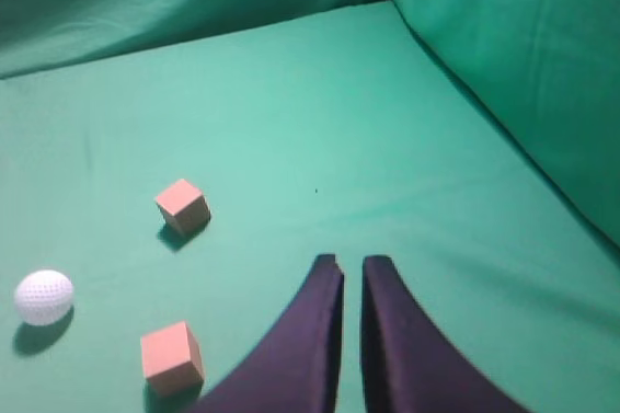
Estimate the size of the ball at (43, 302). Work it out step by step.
Physical size ≈ 4.0 cm
Edges: (43, 270), (43, 325)
Size in the image = 325 - 270 = 55 px
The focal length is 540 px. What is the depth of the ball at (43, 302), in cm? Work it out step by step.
Distance from the camera = focal length · physical size / size in the image = 540 · 4.0 / 55 = 39.3 cm
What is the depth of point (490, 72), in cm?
51.6
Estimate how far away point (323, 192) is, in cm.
48.6
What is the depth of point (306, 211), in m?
0.472
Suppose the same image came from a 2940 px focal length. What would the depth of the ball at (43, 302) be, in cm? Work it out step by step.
Distance from the camera = focal length · physical size / size in the image = 2940 · 4.0 / 55 = 213.8 cm
